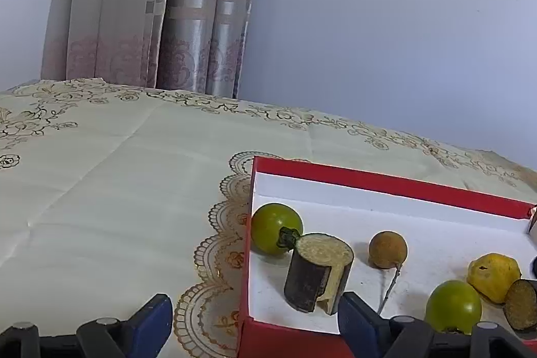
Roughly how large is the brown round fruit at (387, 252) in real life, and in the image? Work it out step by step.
Physical span ≈ 2.6 cm
Endpoints: (387, 230), (387, 268)
Span in pixels = 268 − 230 = 38 px
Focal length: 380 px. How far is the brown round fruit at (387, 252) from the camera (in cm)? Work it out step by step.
Depth = focal length × physical span ÷ span in pixels = 380 × 2.6 ÷ 38 = 26.0 cm
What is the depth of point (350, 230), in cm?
29.6
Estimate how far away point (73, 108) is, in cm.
44.6
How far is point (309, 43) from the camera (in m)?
1.15
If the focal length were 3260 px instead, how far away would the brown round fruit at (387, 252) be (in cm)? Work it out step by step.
Depth = focal length × physical span ÷ span in pixels = 3260 × 2.6 ÷ 38 = 223.1 cm
